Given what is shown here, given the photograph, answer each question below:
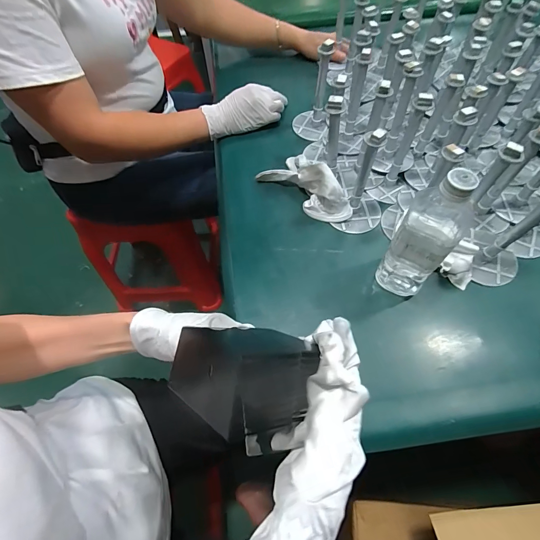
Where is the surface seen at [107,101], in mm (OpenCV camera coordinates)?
(-305, -315, 603)

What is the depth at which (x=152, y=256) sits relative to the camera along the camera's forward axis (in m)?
1.563

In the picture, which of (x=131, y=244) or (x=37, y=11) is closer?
(x=37, y=11)

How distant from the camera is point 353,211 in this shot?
0.537 metres

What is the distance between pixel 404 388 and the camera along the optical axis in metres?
0.407

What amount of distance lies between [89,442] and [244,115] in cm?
59.3

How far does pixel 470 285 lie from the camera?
0.472m

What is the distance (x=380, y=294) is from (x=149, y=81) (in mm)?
615

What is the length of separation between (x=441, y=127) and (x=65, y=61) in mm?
623

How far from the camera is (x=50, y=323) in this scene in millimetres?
374

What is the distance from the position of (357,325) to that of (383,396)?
95mm

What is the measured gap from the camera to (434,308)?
45.8 cm

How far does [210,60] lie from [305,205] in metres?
0.599

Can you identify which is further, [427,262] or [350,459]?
[427,262]

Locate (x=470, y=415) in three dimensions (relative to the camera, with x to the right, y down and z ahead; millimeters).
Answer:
(247, 179, 397)

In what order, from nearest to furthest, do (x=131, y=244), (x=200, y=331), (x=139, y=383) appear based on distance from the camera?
(x=200, y=331) → (x=139, y=383) → (x=131, y=244)

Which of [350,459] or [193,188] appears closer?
[350,459]

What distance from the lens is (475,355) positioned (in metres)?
0.428

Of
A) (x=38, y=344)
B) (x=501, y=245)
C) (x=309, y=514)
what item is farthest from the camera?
(x=501, y=245)

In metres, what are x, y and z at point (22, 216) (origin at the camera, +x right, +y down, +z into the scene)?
(-1.339, -0.288, 1.748)

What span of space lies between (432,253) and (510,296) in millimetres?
196

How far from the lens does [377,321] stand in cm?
44.8

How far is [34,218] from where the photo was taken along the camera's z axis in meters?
1.762
